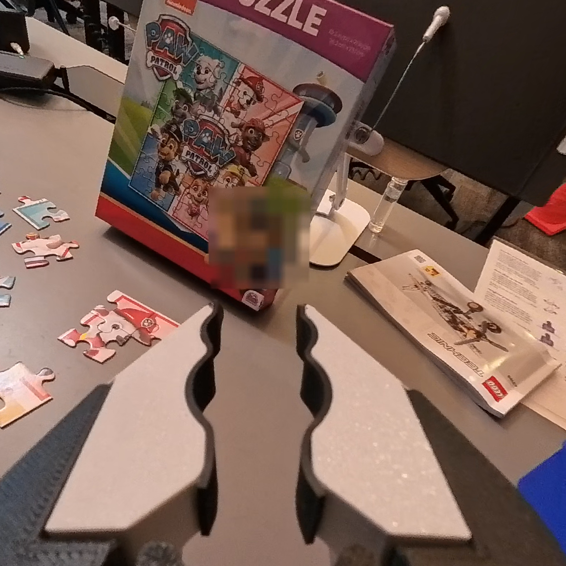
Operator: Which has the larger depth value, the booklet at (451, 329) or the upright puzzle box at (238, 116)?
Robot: booklet
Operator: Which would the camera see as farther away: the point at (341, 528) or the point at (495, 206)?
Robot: point at (495, 206)
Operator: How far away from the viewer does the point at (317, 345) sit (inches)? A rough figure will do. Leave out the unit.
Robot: 4
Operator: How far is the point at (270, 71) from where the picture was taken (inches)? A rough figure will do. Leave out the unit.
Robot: 12
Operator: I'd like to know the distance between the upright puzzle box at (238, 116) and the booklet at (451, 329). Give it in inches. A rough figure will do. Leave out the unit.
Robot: 11
